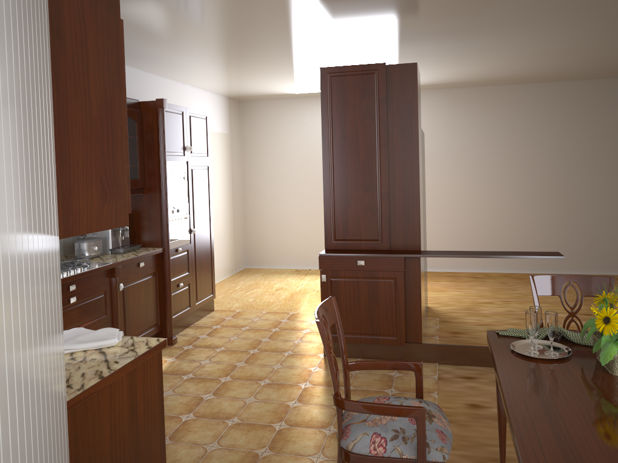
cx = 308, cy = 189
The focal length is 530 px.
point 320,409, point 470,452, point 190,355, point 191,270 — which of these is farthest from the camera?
point 191,270

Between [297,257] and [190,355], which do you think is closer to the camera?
[190,355]

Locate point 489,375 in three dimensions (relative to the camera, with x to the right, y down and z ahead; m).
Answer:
(1.23, 1.27, 3.62)

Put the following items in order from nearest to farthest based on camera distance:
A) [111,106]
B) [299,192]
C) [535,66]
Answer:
[111,106] → [535,66] → [299,192]

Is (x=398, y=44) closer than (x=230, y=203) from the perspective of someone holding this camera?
Yes

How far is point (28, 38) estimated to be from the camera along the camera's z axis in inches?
41.6

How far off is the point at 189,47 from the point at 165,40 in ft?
0.95

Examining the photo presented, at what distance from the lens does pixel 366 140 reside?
13.2 feet

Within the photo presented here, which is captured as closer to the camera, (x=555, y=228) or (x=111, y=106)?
(x=111, y=106)

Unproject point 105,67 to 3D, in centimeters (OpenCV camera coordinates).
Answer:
(-65, -39, 170)

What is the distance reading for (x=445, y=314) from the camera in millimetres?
5109

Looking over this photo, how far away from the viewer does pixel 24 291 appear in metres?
0.93

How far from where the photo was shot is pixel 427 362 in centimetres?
386

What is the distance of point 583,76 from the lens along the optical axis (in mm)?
6395

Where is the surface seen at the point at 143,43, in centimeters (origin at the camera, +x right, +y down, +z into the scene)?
(-129, -113, 415)

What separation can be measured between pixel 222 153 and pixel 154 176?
9.17 feet

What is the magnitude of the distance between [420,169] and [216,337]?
7.35ft

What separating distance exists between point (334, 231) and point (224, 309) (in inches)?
79.1

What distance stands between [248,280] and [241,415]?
153 inches

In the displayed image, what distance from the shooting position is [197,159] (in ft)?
16.8

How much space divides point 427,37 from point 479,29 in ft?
1.32

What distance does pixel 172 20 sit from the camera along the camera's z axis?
11.6 ft

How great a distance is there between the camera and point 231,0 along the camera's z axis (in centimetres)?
318
